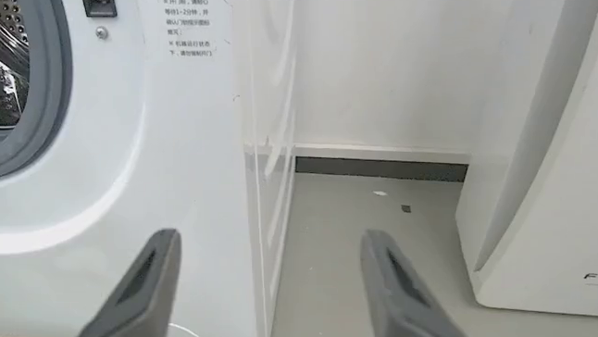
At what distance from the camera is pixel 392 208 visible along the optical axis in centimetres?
89.1

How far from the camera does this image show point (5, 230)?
0.46 meters

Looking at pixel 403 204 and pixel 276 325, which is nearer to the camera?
pixel 276 325

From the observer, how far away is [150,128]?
1.146ft

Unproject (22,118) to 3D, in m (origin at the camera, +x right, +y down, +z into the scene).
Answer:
(-0.236, -0.043, 0.377)

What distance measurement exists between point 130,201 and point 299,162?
611mm

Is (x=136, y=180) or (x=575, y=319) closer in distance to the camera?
(x=136, y=180)

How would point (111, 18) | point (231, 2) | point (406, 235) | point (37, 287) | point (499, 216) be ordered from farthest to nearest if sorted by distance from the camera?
1. point (406, 235)
2. point (499, 216)
3. point (37, 287)
4. point (111, 18)
5. point (231, 2)

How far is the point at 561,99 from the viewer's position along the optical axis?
517 mm

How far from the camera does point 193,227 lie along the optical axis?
1.321 feet

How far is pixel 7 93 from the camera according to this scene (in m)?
0.50

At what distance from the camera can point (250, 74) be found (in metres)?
0.36

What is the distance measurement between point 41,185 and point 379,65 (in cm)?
60.2

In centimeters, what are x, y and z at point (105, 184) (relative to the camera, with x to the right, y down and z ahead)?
(-17.7, 1.4, 40.6)

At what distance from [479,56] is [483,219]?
0.991 ft

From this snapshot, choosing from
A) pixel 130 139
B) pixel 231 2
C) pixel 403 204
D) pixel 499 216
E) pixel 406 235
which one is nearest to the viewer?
pixel 231 2

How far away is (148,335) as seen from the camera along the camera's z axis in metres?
0.08

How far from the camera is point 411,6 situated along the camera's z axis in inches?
30.60

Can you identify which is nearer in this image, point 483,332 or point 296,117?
point 483,332

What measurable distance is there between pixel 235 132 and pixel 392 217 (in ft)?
1.90

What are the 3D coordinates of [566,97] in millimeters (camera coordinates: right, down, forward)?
(284, -74, 515)

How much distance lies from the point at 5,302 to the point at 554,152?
64.8cm

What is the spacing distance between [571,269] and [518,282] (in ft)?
0.21
